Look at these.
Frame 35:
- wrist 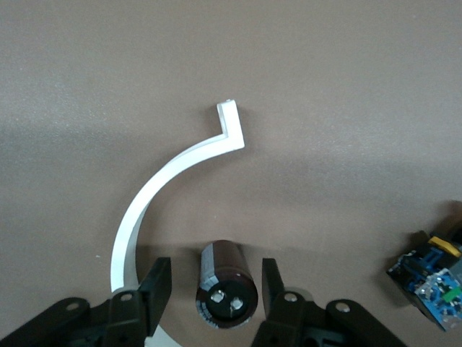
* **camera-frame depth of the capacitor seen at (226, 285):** 131 millimeters
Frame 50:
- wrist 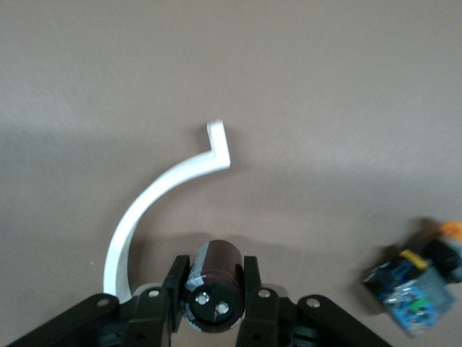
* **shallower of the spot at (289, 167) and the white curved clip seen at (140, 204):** the white curved clip seen at (140, 204)
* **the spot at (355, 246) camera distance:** 201 millimeters
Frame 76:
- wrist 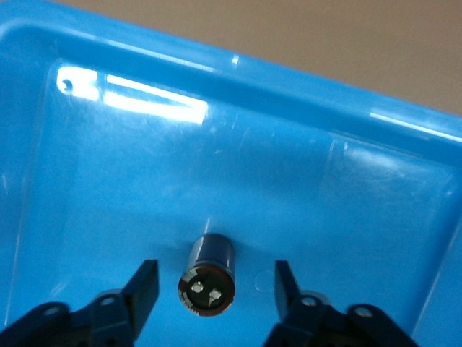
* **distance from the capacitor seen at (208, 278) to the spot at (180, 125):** 95 millimeters
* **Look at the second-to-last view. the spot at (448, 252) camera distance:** 186 millimeters
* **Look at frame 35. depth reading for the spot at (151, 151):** 167 millimeters
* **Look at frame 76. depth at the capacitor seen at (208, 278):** 148 millimeters
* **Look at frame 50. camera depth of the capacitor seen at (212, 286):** 131 millimeters
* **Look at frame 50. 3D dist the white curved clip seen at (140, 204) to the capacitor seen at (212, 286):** 61 millimeters
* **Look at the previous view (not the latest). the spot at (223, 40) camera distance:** 179 millimeters
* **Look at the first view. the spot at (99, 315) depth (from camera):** 110 millimeters
